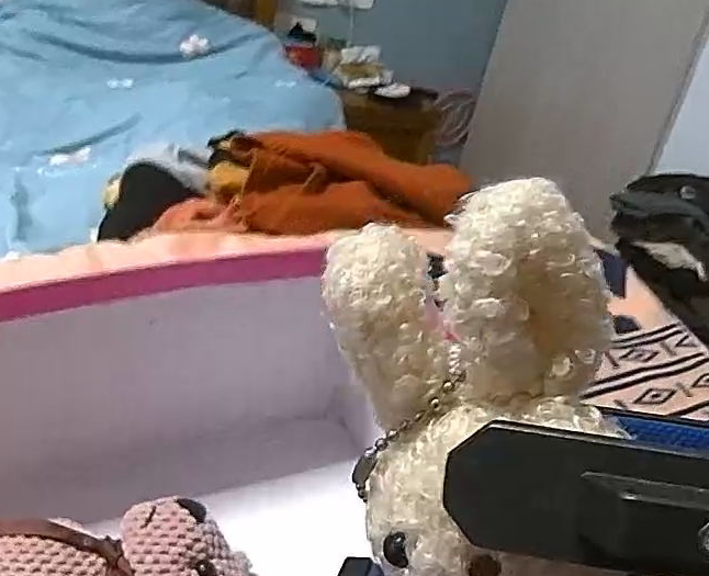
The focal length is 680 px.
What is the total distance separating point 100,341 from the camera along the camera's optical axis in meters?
0.268

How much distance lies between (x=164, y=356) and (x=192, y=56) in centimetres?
133.8

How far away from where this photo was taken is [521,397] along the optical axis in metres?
0.104

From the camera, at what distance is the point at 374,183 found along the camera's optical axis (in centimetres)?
72.0

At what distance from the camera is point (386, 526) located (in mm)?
109

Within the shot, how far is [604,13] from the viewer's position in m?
1.848

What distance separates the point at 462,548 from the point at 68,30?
1562 millimetres

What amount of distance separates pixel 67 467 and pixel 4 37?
1342 mm

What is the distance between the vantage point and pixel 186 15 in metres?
1.561

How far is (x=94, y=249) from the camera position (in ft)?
1.494

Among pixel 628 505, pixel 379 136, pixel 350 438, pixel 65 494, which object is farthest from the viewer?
pixel 379 136

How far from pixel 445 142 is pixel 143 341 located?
2331mm

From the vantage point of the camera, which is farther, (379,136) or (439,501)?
(379,136)

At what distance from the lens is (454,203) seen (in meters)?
0.739

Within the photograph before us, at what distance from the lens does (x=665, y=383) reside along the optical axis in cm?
44.3

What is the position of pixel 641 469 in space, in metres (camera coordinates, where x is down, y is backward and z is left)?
(0.023, -0.080, -0.037)

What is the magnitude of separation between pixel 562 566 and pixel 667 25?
191.2 cm

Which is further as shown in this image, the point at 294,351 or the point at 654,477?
the point at 294,351

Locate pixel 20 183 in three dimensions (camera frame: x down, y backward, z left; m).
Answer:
(-0.140, -0.754, 0.412)

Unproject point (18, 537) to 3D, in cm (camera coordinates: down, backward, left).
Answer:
(7.8, -20.2, 12.0)

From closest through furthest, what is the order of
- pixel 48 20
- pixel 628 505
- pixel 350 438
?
pixel 628 505 < pixel 350 438 < pixel 48 20

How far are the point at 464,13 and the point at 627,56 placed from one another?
67.8 cm

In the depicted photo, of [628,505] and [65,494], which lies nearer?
[628,505]
